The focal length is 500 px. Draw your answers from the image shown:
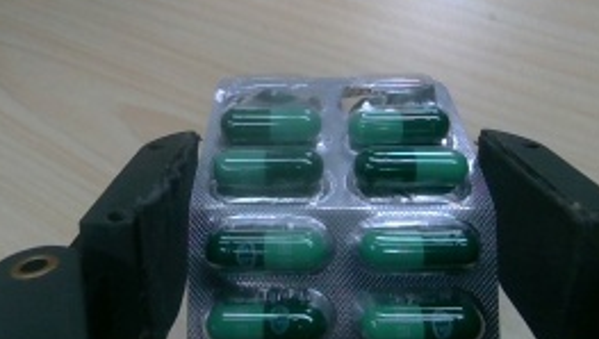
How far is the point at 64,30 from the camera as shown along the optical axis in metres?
0.214

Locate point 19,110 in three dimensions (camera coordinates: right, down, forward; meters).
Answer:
(-0.110, -0.023, 0.191)

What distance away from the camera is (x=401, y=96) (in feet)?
0.317

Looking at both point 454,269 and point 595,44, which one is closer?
point 454,269

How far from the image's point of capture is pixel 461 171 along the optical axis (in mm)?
84

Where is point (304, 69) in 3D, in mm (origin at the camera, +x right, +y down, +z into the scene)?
(2, -42, 204)

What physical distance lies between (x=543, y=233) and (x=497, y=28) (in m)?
0.168

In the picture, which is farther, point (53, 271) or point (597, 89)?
point (597, 89)

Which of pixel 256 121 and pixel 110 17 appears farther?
pixel 110 17

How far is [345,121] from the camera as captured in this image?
92 millimetres

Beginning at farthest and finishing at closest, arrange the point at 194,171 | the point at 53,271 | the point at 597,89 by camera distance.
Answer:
1. the point at 597,89
2. the point at 194,171
3. the point at 53,271

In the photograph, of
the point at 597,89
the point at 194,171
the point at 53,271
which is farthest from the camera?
the point at 597,89

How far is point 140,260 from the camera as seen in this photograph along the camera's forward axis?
0.221 feet

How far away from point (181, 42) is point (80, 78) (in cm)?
4.4

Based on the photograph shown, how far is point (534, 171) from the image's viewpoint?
7.9 centimetres

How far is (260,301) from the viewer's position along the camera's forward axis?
0.258 feet

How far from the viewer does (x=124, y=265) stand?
0.219 feet

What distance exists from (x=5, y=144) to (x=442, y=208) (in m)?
0.168

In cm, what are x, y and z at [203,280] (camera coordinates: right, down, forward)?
(-1.5, 1.8, 8.0)

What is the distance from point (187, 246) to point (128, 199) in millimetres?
18

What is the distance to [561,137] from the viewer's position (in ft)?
0.614

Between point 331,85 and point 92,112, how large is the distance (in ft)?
0.412

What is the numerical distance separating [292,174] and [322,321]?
0.93 inches
